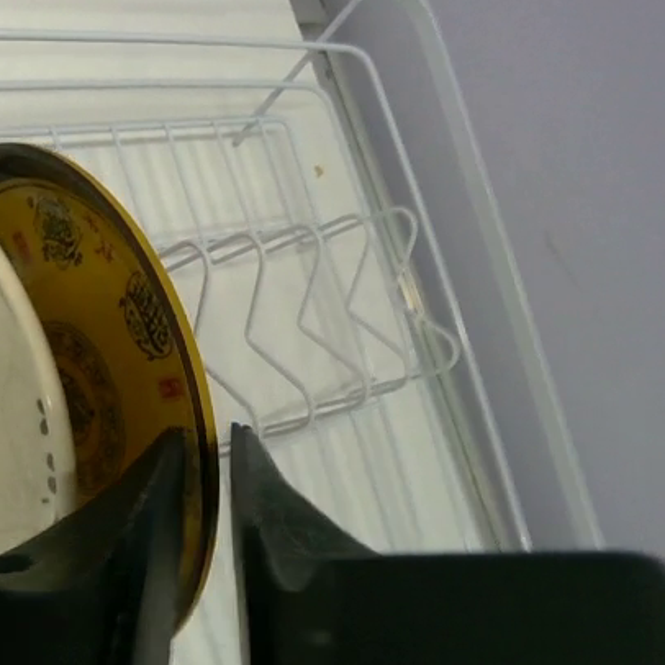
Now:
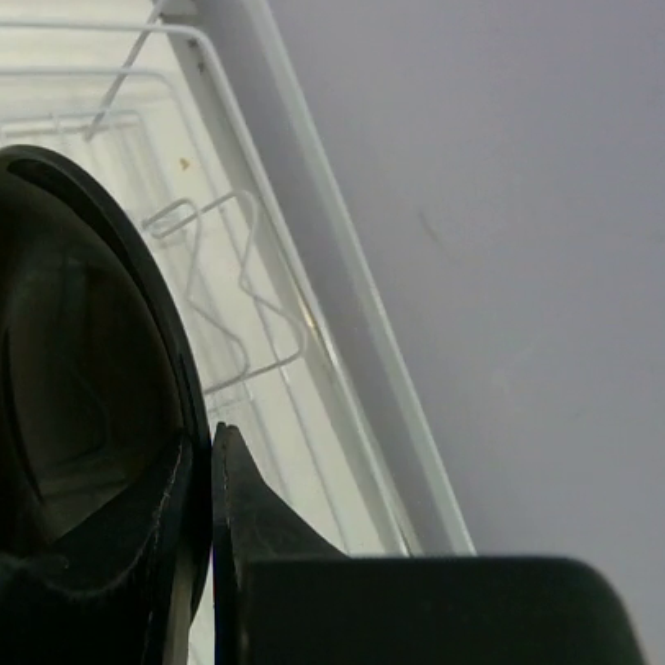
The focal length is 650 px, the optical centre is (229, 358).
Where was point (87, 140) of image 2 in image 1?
[236, 145]
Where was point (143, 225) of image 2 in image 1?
[291, 229]
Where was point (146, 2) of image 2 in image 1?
[292, 13]
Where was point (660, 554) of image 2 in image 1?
out of view
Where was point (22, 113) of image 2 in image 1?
[186, 119]
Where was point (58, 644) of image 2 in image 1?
on the gripper
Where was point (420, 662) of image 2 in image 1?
on the gripper
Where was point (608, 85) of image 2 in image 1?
out of view
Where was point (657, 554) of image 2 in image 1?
out of view
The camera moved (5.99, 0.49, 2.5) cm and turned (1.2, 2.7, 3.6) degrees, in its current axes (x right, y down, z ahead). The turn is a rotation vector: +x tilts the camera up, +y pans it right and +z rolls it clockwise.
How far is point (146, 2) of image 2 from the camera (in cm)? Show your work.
In image 1: (292, 13)
Lens distortion: small
Without the rotation = (292, 13) rotated by (-1.2, -2.7, -3.6) degrees = (240, 29)
Disparity in x = 240 − 146 = 94 px
Pixels from centre = 240 − 229 = 11 px
Depth = (focal length × move right − pixels from centre × move ahead) ÷ disparity = (650 × 5.99 − 11 × 2.5) ÷ 94 = (3893.5 − 27.5) ÷ 94 = 3866 ÷ 94 = 41.1 cm
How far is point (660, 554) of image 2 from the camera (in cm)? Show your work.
In image 1: out of view, so can't triangulate
Depth by eye ≈ 34.7 cm
